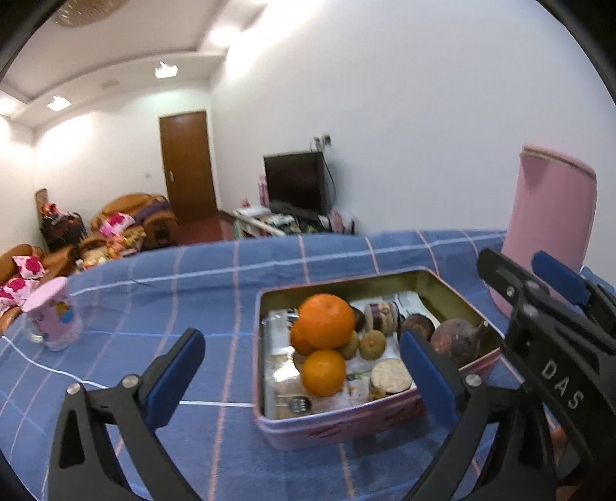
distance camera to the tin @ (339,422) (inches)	4
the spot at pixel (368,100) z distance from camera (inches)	43
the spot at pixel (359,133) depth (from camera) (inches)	49
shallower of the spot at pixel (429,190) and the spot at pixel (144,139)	spot at pixel (429,190)
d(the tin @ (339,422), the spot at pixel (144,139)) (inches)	180
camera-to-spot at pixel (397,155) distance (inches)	43
